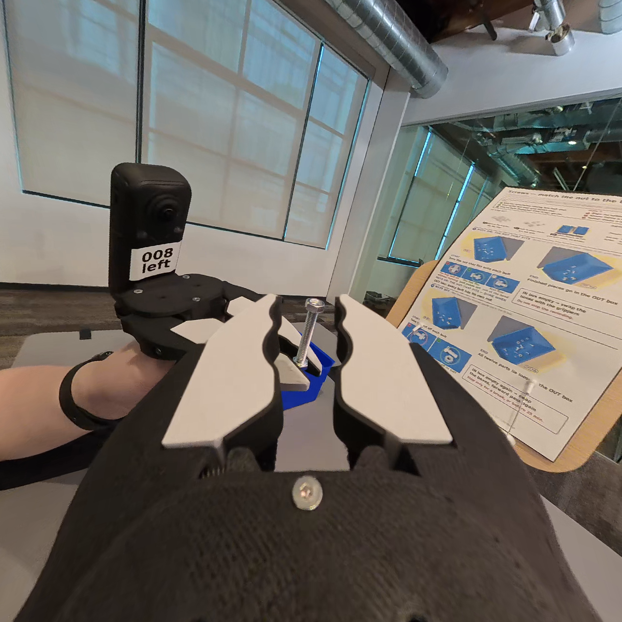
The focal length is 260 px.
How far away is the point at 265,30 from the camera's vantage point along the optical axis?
7.860ft

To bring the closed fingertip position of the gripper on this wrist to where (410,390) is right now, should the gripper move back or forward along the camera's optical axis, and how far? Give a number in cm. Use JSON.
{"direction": "back", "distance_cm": 6.9}

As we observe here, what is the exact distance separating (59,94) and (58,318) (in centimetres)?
160.3

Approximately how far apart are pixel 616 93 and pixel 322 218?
2625 mm

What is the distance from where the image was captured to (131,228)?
167 millimetres

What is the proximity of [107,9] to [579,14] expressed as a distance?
11.287 feet

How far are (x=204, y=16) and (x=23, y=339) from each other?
2.785 meters

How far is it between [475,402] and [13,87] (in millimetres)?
3052

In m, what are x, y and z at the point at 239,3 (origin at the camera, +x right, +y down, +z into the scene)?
(-0.605, -2.618, 2.218)

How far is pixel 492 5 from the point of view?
7.795ft

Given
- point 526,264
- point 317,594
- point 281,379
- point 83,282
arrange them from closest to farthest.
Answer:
point 317,594, point 281,379, point 526,264, point 83,282

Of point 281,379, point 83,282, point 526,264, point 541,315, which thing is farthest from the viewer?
point 83,282

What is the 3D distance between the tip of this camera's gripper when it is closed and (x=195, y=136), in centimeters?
298.4

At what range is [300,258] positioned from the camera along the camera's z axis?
350.6cm

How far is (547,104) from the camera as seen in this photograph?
6.961ft

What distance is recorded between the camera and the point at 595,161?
14.156 feet

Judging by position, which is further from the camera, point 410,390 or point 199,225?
point 199,225

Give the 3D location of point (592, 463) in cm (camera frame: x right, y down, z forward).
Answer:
(195.7, 105.9, 181.7)

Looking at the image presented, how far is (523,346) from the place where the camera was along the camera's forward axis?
39.5 cm

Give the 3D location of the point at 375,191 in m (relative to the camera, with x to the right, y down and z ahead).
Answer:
(0.815, -1.510, 3.309)

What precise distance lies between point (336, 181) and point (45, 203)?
2904 mm

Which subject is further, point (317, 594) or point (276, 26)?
point (276, 26)

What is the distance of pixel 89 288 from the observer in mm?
2346

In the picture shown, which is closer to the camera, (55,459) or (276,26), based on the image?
(55,459)

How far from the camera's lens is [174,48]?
2.113 m

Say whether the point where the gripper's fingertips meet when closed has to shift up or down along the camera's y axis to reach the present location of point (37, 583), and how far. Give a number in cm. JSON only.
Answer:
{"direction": "down", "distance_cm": 5.1}

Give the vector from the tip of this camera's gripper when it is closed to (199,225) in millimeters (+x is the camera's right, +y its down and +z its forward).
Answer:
(-1156, -879, 2553)
